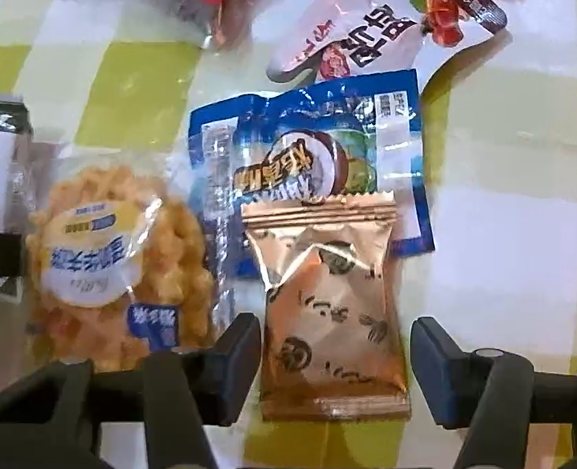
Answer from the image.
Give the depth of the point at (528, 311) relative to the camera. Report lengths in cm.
The point at (528, 311) sits about 16.4 centimetres away.
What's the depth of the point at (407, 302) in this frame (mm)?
It's 174 millimetres away.
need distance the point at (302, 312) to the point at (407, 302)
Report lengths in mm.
About 49 millimetres.
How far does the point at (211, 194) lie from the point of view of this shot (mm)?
Maybe 190 millimetres.
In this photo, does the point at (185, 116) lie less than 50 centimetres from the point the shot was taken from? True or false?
True
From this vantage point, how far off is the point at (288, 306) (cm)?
About 14.5 centimetres.
